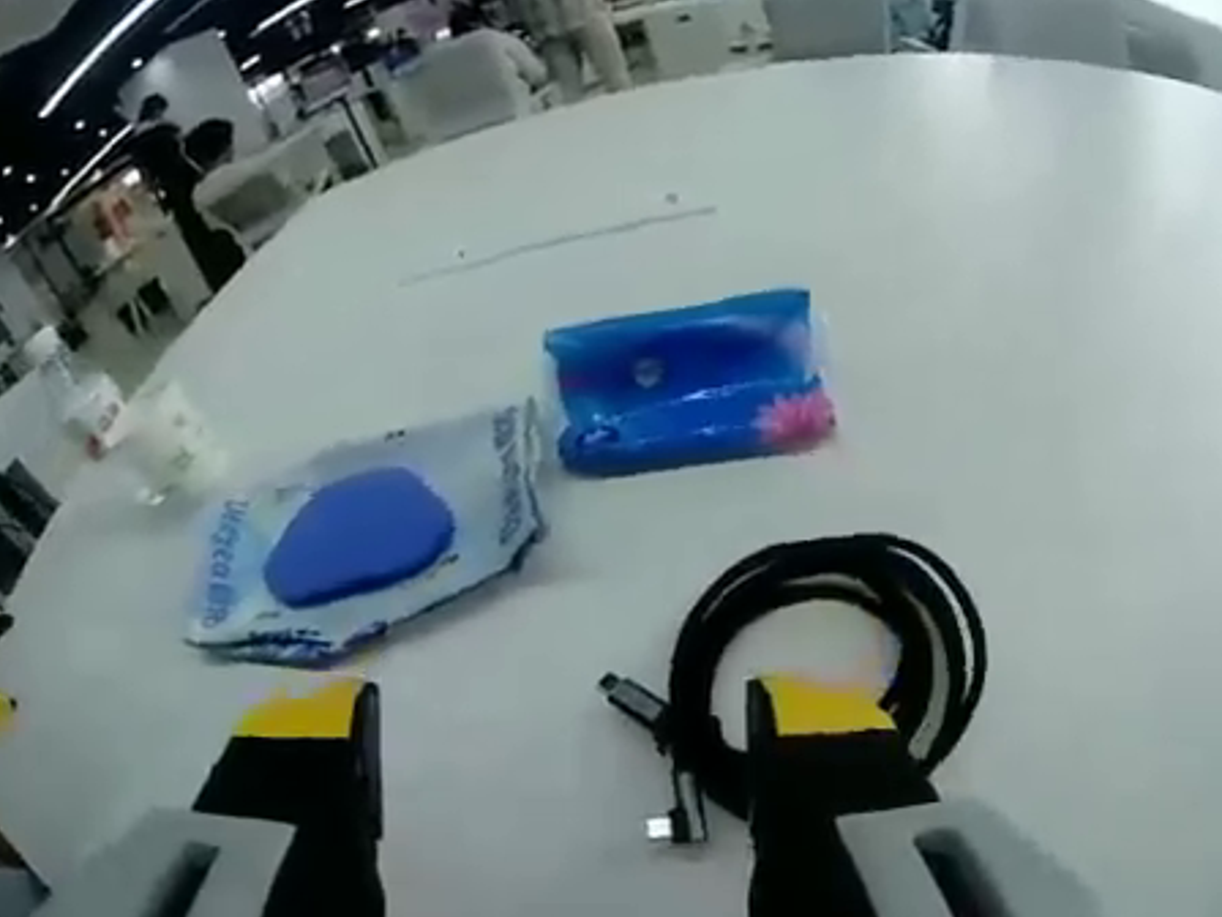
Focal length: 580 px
> Suppose a gust pushed the blue tissue pack rightward in the camera's view. Would that bring it nearer to the dark blue lid side to side?
No
> If I drag the dark blue lid straight toward the blue tissue pack, which way does it move in the image, right or left?
Right
